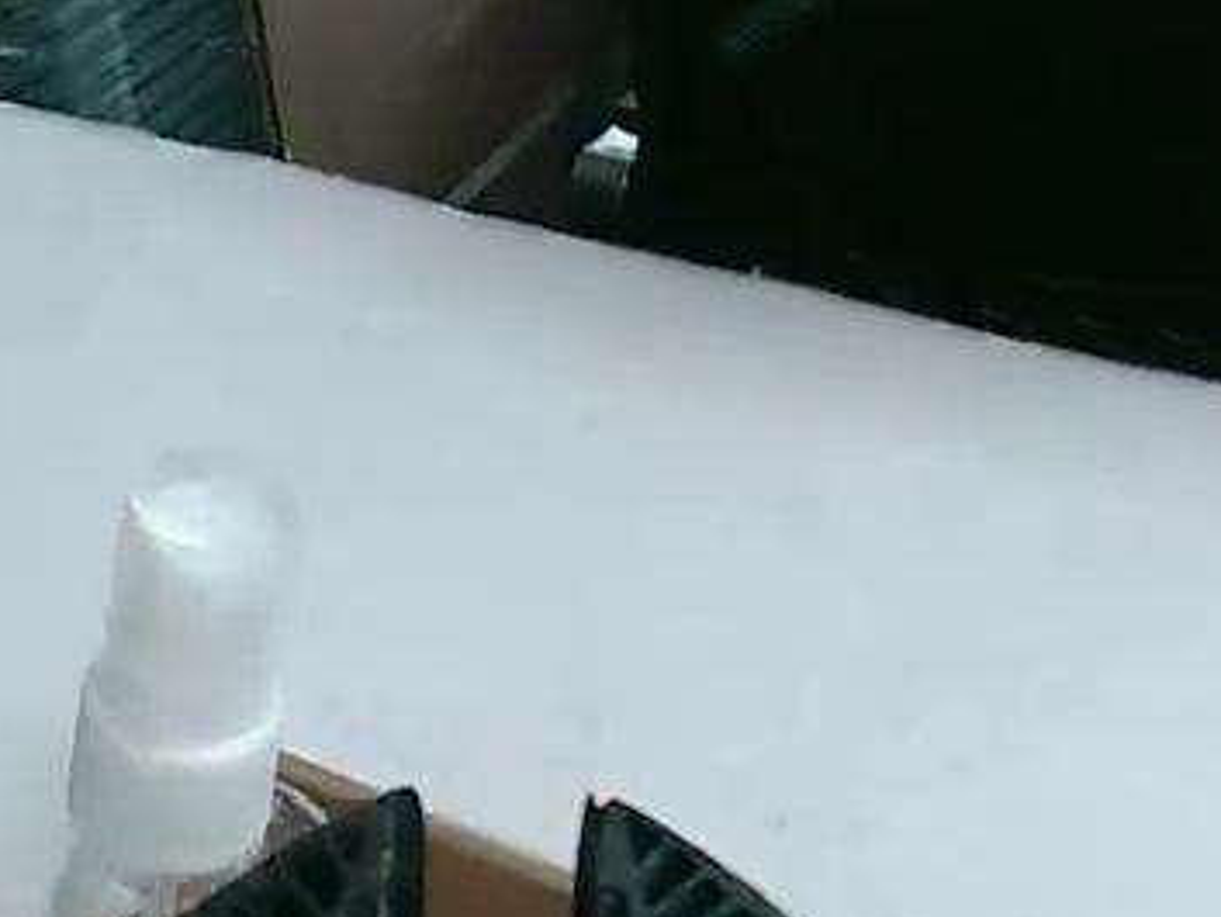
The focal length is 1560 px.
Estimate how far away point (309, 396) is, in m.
0.54
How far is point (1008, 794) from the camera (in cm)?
39.0
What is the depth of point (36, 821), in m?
0.40
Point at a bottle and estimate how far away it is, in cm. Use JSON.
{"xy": [178, 797], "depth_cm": 18.8}
